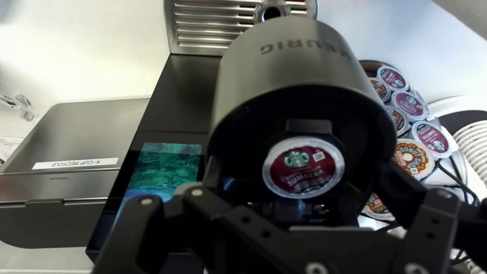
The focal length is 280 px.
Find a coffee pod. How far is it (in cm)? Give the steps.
Pixel: (303, 167)
Edge pixels: (262, 167), (344, 167)
Apparent size = 344 - 262 = 82 px
Actual size ≈ 5.0 cm
Distance from the camera = focal length × actual size / apparent size = 280 × 5.0 / 82 = 17.1 cm
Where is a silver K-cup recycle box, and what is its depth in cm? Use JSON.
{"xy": [72, 141], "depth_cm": 42.4}
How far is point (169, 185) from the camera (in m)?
0.236
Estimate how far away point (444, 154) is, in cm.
31.7
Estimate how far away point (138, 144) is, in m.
0.268
